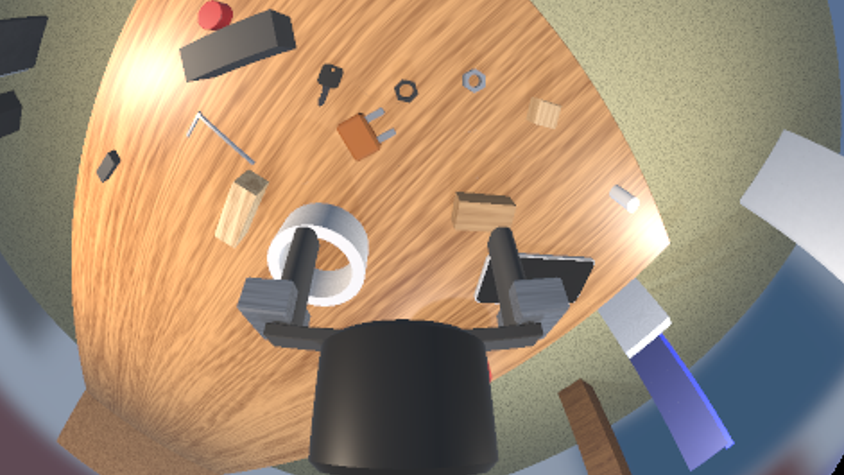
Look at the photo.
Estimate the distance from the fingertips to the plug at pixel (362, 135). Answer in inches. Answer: Roughly 5.9 inches.
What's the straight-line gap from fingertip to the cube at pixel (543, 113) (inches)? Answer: Looks like 7.7 inches.
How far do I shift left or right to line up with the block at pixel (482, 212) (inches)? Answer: My estimate is 3.0 inches to the right.
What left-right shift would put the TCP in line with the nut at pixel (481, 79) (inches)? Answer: Should be 2.7 inches to the right.
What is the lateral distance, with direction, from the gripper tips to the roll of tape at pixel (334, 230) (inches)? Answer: 2.6 inches to the left, more or less.
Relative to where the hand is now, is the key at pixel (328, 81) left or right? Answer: Left, no doubt.
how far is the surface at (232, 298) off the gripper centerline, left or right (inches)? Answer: 9.6 inches to the left or so.
